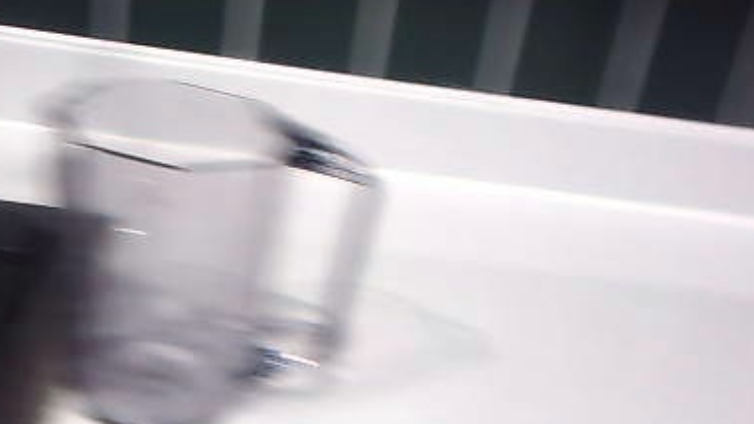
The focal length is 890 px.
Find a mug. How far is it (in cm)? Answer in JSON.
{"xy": [198, 253], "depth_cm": 27.7}
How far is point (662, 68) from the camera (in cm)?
53.7
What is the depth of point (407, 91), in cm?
53.3
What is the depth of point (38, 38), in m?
0.518
